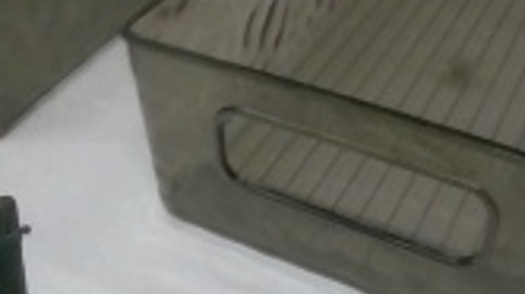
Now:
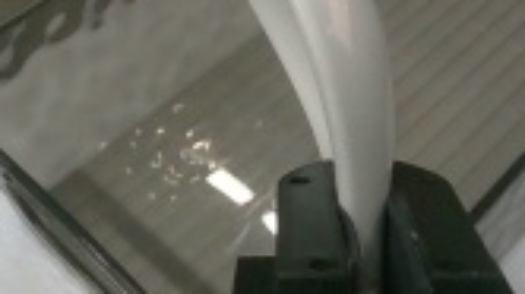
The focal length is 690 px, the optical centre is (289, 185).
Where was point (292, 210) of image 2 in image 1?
on the gripper
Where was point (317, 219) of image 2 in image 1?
on the gripper
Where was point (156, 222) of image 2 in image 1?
out of view
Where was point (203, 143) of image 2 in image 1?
out of view
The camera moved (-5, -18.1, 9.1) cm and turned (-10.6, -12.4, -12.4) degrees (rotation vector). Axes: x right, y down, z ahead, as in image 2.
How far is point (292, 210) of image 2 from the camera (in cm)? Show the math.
Same point in image 1: it moves with the camera, so can't triangulate
Estimated depth ≈ 9.2 cm
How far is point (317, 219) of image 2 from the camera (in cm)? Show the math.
Same point in image 1: it moves with the camera, so can't triangulate
Estimated depth ≈ 8.9 cm
